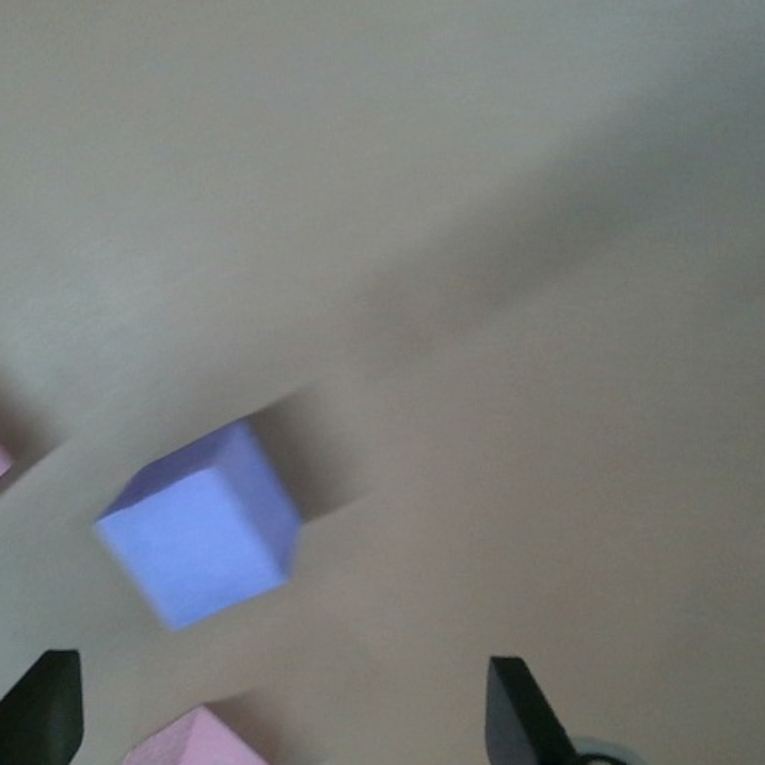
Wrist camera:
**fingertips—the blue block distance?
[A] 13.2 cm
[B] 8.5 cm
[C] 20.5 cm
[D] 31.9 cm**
A

